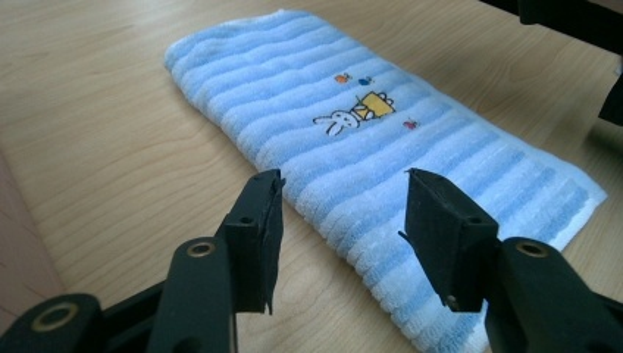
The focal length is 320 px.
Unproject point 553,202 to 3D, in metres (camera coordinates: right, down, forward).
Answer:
(0.130, 0.014, 0.170)

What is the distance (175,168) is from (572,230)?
22.4 centimetres

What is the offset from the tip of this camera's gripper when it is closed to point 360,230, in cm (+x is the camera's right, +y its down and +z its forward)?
(1.4, 1.8, 3.9)

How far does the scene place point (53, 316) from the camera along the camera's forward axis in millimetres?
52

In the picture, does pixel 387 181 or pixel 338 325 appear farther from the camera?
pixel 387 181

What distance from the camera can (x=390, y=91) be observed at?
0.731 feet

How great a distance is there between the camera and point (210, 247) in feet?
0.225

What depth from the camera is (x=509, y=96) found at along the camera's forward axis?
25.3cm

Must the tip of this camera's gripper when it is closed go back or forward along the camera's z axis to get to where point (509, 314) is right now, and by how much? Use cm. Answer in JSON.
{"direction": "back", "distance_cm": 5.0}

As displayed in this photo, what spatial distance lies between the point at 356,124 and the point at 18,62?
0.269 metres

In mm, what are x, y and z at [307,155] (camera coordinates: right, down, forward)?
(-2, -12, 178)

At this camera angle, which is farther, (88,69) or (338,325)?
(88,69)

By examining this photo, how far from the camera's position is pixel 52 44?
26.5 centimetres

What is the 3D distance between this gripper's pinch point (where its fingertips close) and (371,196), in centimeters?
5.7

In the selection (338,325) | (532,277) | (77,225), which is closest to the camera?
(532,277)

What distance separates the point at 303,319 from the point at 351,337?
0.075 feet

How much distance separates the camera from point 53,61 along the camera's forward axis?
0.252 meters

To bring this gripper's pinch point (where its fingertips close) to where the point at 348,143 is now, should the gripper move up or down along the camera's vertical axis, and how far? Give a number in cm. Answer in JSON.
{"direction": "up", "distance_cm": 2.7}

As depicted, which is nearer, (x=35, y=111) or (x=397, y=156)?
(x=397, y=156)

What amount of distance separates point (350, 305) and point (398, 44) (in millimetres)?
236

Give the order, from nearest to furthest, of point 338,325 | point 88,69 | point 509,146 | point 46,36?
point 338,325 < point 509,146 < point 88,69 < point 46,36

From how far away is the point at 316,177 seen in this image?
16.9cm

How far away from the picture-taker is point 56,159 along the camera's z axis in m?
0.193

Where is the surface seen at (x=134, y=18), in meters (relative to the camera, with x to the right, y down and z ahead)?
(-0.166, -0.148, 0.297)

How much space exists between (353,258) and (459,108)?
13.3cm

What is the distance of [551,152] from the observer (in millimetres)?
218

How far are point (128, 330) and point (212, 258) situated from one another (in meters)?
0.021
